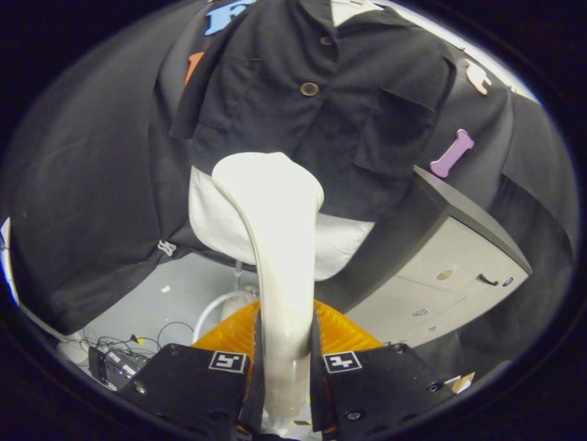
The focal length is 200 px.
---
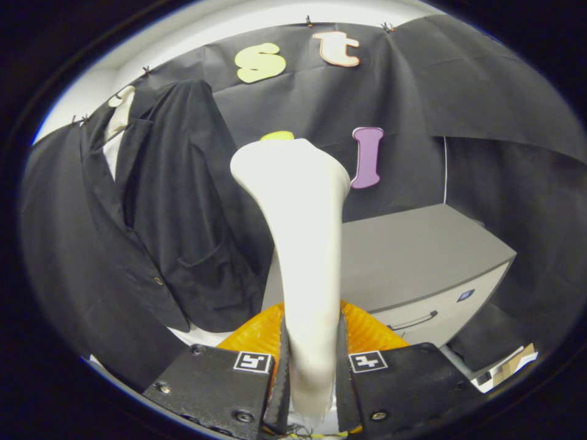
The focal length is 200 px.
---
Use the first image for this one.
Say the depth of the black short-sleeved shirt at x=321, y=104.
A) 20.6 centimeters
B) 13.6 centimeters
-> A
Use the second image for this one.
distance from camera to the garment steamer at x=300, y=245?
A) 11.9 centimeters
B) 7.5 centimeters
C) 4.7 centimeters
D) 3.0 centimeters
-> A
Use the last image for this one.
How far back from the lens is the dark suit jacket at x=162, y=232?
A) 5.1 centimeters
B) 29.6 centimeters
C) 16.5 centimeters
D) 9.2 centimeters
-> B
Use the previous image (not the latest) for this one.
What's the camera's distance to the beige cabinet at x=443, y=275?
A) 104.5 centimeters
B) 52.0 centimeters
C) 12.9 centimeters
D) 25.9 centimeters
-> D
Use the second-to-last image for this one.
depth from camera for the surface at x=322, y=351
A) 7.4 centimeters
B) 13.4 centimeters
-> A
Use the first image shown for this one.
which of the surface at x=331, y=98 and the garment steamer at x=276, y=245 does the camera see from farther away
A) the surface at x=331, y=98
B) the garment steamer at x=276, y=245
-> A
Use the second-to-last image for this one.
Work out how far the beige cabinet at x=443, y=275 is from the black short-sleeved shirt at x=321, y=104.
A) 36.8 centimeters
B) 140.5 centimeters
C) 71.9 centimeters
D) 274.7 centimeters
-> A
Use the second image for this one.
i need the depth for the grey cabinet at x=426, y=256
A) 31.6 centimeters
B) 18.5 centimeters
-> A
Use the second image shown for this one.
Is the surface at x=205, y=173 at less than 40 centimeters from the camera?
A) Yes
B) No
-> A
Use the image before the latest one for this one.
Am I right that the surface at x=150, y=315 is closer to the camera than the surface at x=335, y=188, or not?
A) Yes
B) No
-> B
